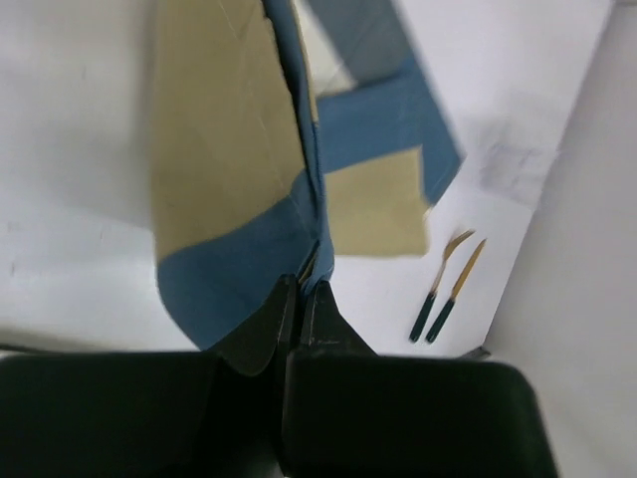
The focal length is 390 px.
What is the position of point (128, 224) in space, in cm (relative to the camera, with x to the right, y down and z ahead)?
(-12.6, -1.2, 25.9)

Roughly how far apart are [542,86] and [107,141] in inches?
24.33

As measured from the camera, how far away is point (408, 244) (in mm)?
489

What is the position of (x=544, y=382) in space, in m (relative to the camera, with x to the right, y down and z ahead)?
(0.485, 0.300, 0.829)

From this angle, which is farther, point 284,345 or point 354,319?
point 354,319

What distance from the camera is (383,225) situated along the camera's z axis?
1.430ft

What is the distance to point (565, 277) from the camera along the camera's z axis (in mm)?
788

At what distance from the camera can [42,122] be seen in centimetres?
20.8

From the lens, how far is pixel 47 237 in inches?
9.06

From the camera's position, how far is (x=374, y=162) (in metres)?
0.388

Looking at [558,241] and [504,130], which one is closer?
[504,130]

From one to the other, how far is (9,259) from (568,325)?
0.906 m

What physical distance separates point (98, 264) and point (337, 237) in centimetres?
21.6

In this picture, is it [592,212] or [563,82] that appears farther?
[592,212]

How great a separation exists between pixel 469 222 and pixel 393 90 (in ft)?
0.963

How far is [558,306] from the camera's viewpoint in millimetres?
800

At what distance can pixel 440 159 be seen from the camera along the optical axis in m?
0.472

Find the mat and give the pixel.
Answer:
(219, 149)
